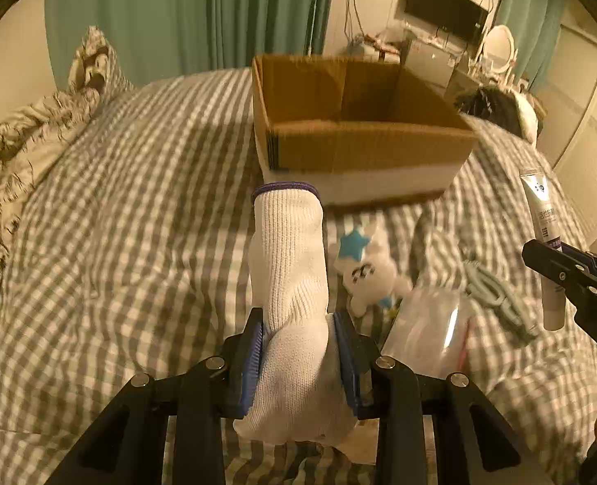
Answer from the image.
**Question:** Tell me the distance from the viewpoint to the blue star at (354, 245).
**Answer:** 0.20 meters

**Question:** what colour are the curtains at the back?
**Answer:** teal green

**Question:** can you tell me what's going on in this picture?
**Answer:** a black gripper is holding a pale knitted item over a checked bed cover, with an open box, a small plush toy and a few other things lying around, and another gripper holding a tube on the right.

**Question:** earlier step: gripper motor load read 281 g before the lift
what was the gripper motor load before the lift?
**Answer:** it read 281 g before the lift.

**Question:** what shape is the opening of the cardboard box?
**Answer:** it's roughly rectangular.

